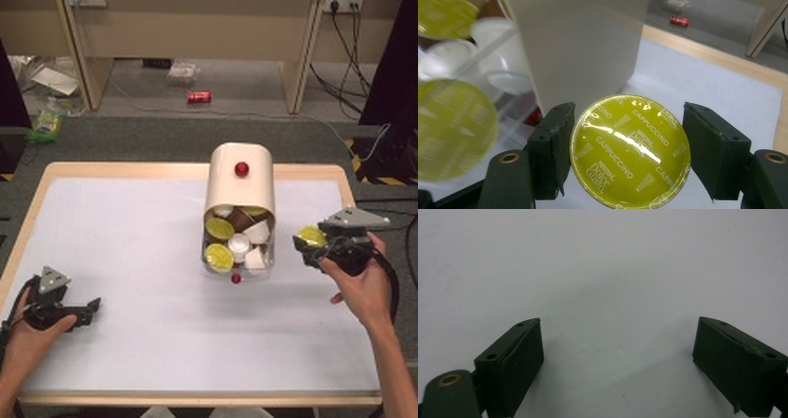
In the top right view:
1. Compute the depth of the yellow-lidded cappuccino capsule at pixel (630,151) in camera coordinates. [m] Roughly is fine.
0.09
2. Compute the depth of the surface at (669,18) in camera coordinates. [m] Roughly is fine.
1.52
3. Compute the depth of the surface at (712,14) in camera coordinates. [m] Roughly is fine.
1.59
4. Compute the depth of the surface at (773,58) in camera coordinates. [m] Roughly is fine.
1.29
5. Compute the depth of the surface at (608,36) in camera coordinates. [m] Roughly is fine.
0.20
